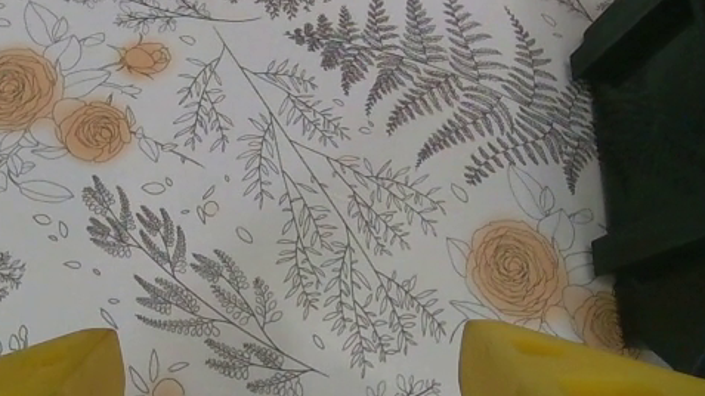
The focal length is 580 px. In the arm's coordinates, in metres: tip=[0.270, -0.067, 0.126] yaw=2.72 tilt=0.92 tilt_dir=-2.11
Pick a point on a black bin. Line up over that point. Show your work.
Black bin: pixel (688, 157)
Spot straight below the gripper: (238, 391)
Gap right in the image ≈ 0.151 m
Gap up in the image ≈ 0.072 m
Image right, in the arm's axes = (cos(yaw), sin(yaw)) = (cos(2.72), sin(2.72)) = (-0.912, 0.409)
Image up, in the arm's axes = (-sin(yaw), cos(yaw)) = (-0.409, -0.912)
Move = gap right × image right + gap up × image up = 0.151 × (-0.912, 0.409) + 0.072 × (-0.409, -0.912) = (-0.167, -0.004) m
New position = tip + move = (0.270, -0.067) + (-0.167, -0.004) = (0.103, -0.071) m
Distance to move = √((-0.167)² + (-0.004)²) = 0.167 m
Lined up before moving (within 0.02 m)? 0.167 ≥ 0.02, so no
